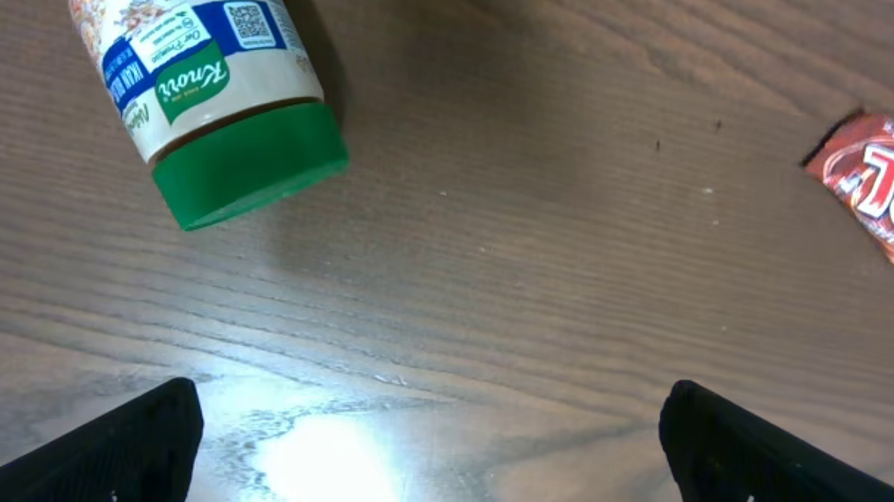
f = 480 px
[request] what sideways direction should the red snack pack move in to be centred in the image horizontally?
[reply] left
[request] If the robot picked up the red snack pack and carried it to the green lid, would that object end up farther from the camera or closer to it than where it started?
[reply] closer
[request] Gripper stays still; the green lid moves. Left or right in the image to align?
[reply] right
